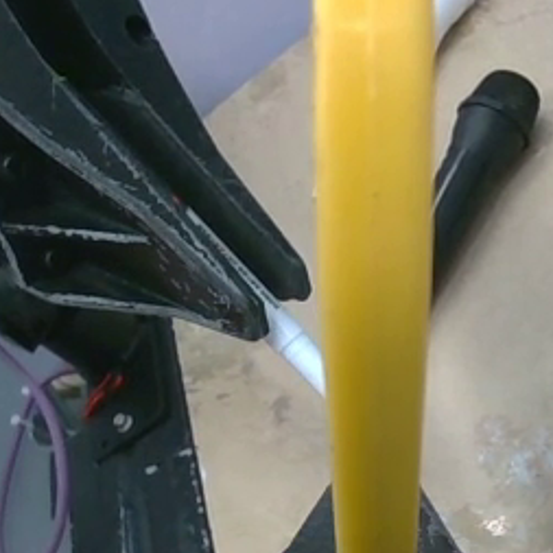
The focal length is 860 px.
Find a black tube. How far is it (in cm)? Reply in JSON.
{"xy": [497, 116], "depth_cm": 51.5}
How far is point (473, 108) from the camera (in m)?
0.521
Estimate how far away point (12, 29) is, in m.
0.201
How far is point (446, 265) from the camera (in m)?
0.520
